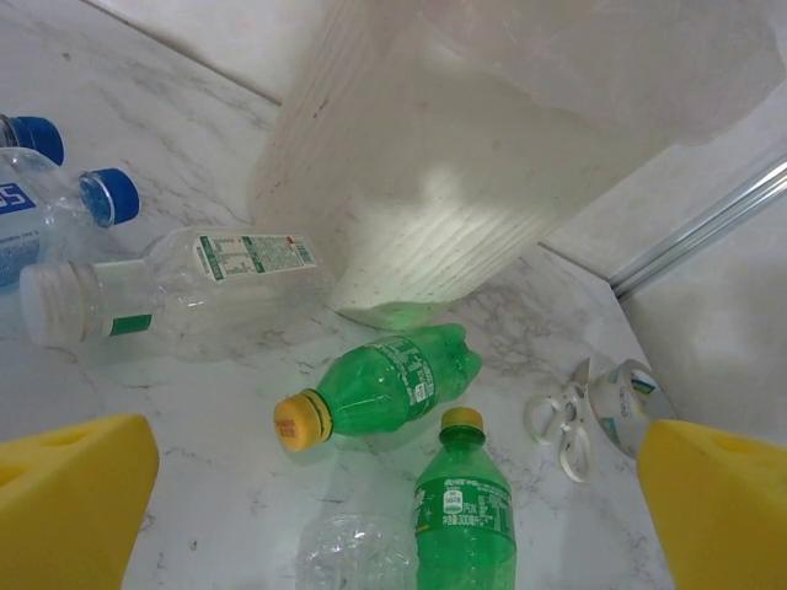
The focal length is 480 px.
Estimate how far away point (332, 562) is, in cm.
26.6
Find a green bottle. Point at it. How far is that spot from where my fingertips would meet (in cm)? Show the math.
Where the fingertips would meet: at (396, 442), depth ~ 9.5 cm
Green bottle: at (391, 380), depth ~ 29.2 cm
Forward = object depth - fingertip depth = 29.2 - 9.5 = 19.7 cm
Right of the fingertips ~ -0.1 cm
Down from the fingertips ~ 2.3 cm
Total distance = sqrt(forward**2 + right**2 + down**2) = sqrt(19.7**2 + (-0.1)**2 + 2.3**2) = 19.8 cm
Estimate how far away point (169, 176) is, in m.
0.364
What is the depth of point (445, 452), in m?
0.315
